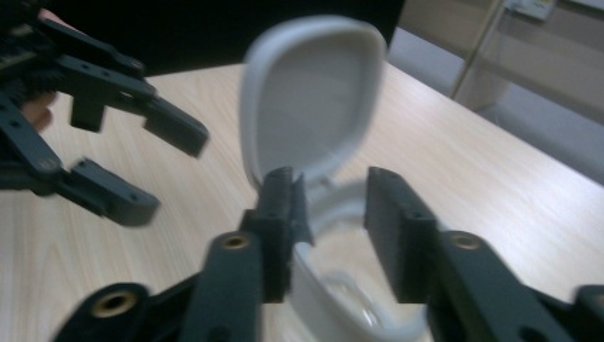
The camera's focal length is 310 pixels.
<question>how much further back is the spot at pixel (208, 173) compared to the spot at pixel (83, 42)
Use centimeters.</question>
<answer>12.9 cm, approximately.</answer>
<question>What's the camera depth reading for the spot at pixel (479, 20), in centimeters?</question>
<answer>Depth: 149.3 cm.</answer>
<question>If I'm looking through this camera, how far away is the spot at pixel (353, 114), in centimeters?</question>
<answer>That's 16.0 cm.</answer>
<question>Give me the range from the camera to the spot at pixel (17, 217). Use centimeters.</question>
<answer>Depth: 24.1 cm.</answer>
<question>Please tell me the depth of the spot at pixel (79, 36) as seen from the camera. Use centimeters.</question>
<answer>Depth: 17.6 cm.</answer>
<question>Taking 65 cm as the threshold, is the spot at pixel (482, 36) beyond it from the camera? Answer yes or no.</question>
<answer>Yes</answer>
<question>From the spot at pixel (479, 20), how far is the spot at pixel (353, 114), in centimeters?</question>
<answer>roughly 172.3 cm</answer>
